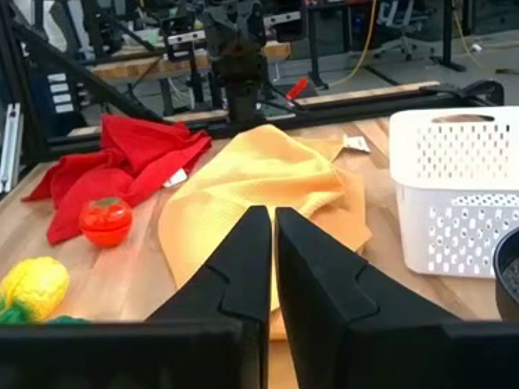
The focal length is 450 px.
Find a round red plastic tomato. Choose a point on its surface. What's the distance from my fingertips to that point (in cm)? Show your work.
Where the fingertips would meet: at (282, 225), depth ≈ 10.9 cm
Round red plastic tomato: at (107, 213), depth ≈ 46.6 cm
Forward = object depth - fingertip depth = 46.6 - 10.9 = 35.7 cm
Right of the fingertips ≈ -14.5 cm
Down from the fingertips ≈ 4.8 cm
Distance = sqrt(forward^2 + right^2 + down^2) = sqrt(35.7^2 + (-14.5)^2 + 4.8^2) = 38.8 cm
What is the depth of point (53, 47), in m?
0.73
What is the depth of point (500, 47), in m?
4.68
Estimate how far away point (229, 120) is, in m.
0.78
